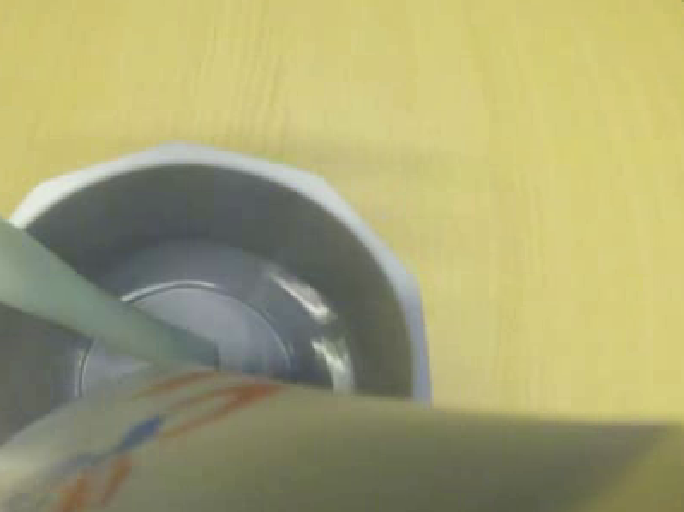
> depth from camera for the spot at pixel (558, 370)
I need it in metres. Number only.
0.209
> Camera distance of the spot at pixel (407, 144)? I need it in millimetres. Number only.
233
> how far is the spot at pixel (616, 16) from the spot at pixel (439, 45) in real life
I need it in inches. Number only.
6.5
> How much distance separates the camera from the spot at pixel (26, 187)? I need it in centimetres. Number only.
19.4
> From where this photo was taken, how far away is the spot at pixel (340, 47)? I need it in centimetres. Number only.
24.8
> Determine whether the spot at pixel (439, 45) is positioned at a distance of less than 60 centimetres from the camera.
yep
